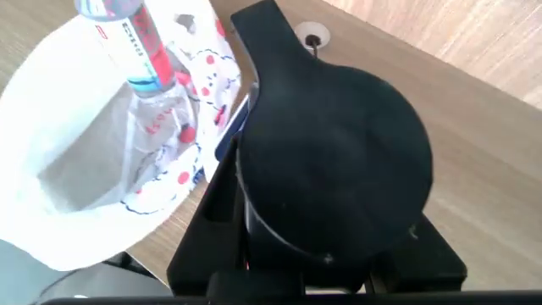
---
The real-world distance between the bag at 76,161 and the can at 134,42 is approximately 17.1 cm.
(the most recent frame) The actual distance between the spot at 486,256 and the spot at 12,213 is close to 55.4 cm.
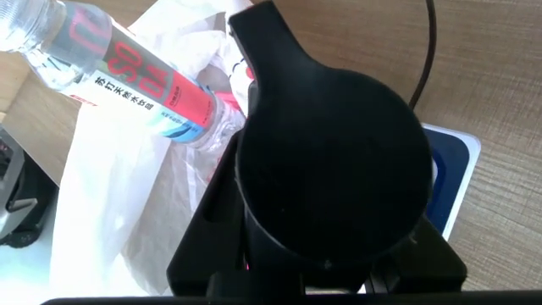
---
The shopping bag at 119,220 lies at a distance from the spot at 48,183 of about 153.0 cm.
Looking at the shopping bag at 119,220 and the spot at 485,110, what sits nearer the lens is the spot at 485,110.
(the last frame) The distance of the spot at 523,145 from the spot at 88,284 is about 41.3 cm.
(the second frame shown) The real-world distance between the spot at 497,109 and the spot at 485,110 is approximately 0.7 cm.
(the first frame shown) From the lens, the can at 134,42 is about 27.9 cm away.
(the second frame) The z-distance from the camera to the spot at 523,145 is 19.0 cm.
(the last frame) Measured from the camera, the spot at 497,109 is 20.3 cm away.
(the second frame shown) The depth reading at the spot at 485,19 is 22.2 cm.
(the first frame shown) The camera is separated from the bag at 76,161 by 33.9 cm.
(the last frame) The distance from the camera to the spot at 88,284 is 29.2 cm.
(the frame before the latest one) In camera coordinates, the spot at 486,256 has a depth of 32.8 cm.
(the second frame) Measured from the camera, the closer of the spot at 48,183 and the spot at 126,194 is the spot at 126,194.
